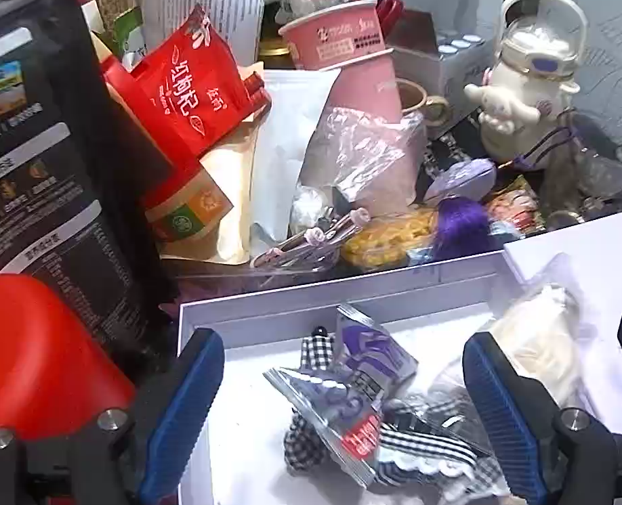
* **sensor-to-red container seen at (x=23, y=371) distance:** 0.123 meters
* **sensor-to-purple snack packet seen at (x=372, y=350) distance:** 0.215 meters
* **sensor-to-pixel (x=472, y=135) distance:** 0.471 meters
* **sensor-to-pixel (x=309, y=418) distance:** 0.173 meters
* **sensor-to-pixel (x=316, y=132) distance:** 0.279 meters
* **sensor-to-pixel (x=277, y=200) distance:** 0.289 meters
* **farther one between pixel (x=432, y=486) and pixel (x=158, y=250):** pixel (x=158, y=250)
